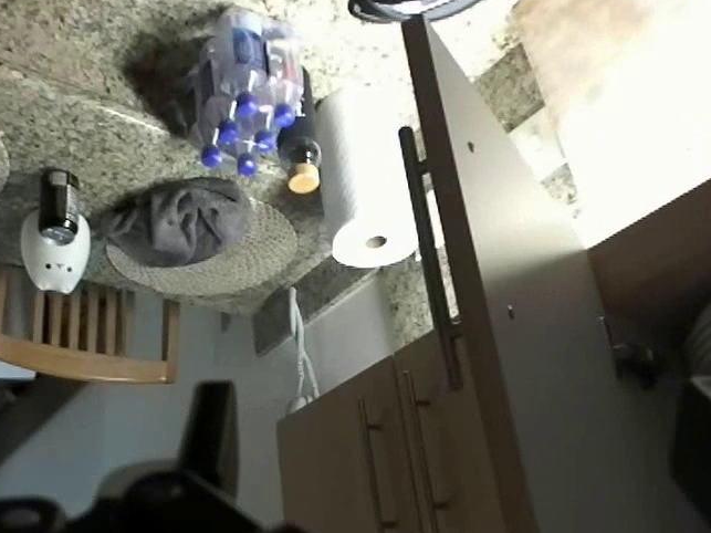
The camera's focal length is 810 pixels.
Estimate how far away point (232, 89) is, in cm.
121.2
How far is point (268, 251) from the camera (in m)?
1.662
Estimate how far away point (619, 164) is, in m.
1.138
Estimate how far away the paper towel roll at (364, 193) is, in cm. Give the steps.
True span ≈ 32.0 cm
Edges: (349, 88), (376, 267)
Apparent span = √((376 − 349)² + (267 − 88)²) = 181 px
Depth = focal length × true span ÷ apparent span = 810 × 32.0 ÷ 181 = 143.2 cm
